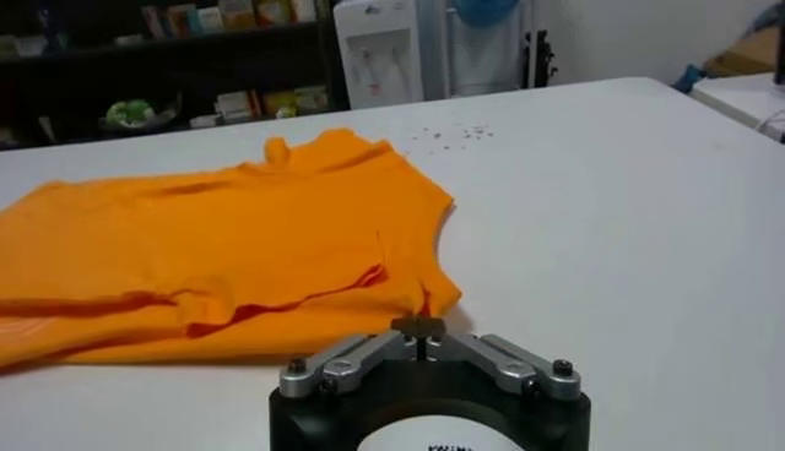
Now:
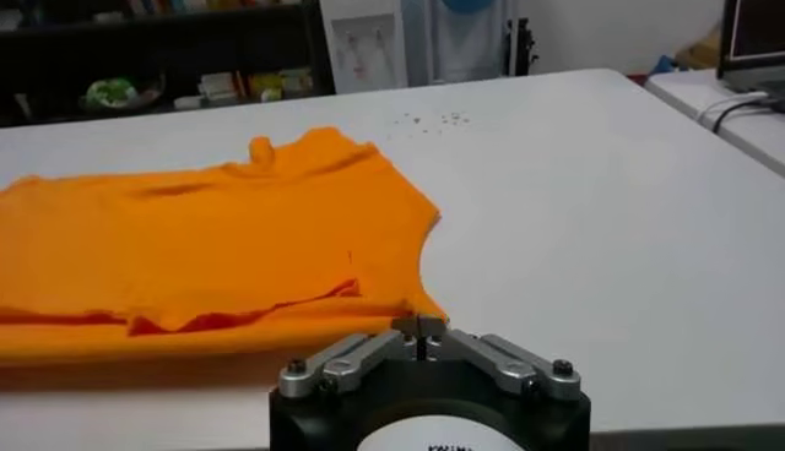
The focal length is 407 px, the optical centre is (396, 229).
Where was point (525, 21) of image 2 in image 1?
[544, 34]
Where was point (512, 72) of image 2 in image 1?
[531, 85]
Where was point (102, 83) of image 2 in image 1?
[121, 105]
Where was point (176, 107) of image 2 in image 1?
[192, 126]
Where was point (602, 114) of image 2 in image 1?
[645, 125]
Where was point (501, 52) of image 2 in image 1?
[518, 65]
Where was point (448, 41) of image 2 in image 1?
[464, 55]
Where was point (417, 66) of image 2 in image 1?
[433, 82]
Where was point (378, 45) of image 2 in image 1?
[393, 61]
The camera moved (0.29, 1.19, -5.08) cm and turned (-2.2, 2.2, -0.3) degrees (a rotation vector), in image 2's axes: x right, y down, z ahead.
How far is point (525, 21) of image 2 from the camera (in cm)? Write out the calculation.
In image 1: (544, 34)
Lens distortion: small
Corrected for the turn = (544, 34) rotated by (2.2, -2.2, 0.3) degrees = (530, 18)
Parallax in x = 530 - 525 = 5 px, too small to triangulate
Depth: about 171.7 cm
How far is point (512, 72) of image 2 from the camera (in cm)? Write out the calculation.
In image 1: (531, 85)
Lens distortion: small
Corrected for the turn = (531, 85) rotated by (2.2, -2.2, 0.3) degrees = (516, 70)
Parallax in x = 516 - 512 = 4 px, too small to triangulate
Depth: about 162.7 cm
